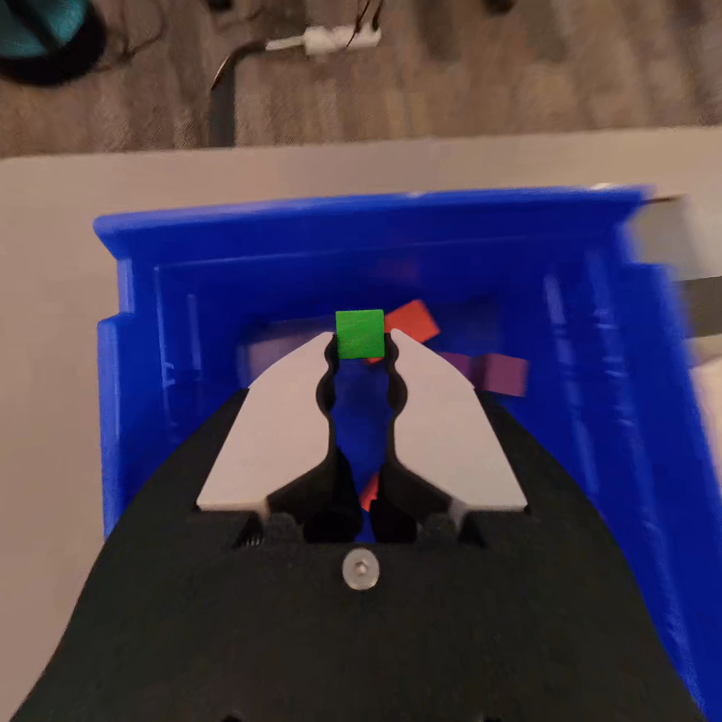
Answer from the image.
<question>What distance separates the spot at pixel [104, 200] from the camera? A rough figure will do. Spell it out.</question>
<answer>Eight inches.</answer>
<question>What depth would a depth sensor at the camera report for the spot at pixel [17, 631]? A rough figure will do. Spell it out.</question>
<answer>Six inches.</answer>
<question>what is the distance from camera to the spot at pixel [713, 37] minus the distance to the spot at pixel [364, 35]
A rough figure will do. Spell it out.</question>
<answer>Ten inches.</answer>
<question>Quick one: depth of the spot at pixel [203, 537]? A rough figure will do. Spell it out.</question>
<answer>Two inches.</answer>
